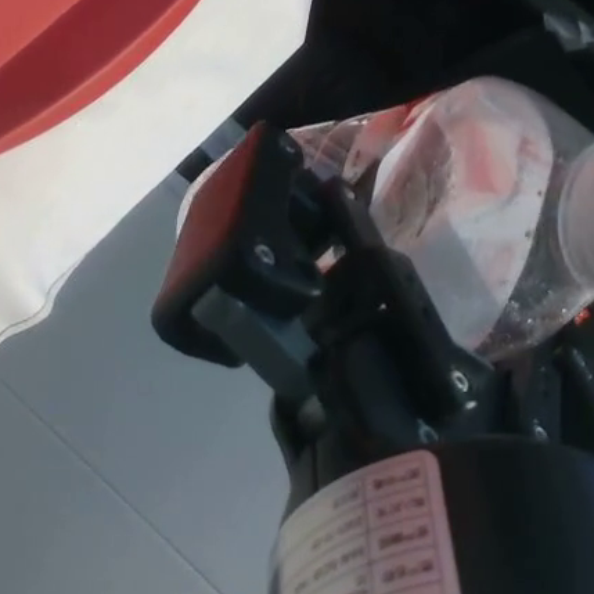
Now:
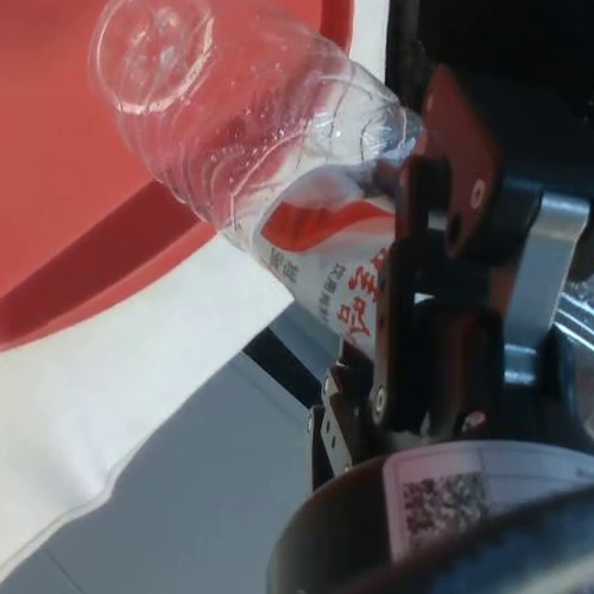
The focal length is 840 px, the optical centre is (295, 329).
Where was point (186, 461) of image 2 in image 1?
[120, 278]
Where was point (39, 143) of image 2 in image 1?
out of view
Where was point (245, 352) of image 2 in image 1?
[177, 170]
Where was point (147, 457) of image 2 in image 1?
[81, 274]
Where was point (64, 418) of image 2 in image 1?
[3, 239]
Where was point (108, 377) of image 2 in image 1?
[44, 198]
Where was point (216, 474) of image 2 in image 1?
[151, 290]
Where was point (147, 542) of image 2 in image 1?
[86, 354]
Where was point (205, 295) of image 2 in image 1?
[137, 116]
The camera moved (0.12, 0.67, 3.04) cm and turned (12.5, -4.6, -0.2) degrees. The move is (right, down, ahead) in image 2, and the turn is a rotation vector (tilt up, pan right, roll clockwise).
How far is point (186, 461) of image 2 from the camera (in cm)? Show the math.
Match in image 1: (120, 278)
Lens distortion: small
Without the rotation = (120, 278) rotated by (-12.5, 4.6, 0.2) degrees = (188, 461)
Disparity in x = 188 - 186 = 2 px, too small to triangulate
Estimated depth: about 118.6 cm
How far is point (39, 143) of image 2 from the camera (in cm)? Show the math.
Match in image 1: out of view, so can't triangulate
Estimated depth: about 35.0 cm
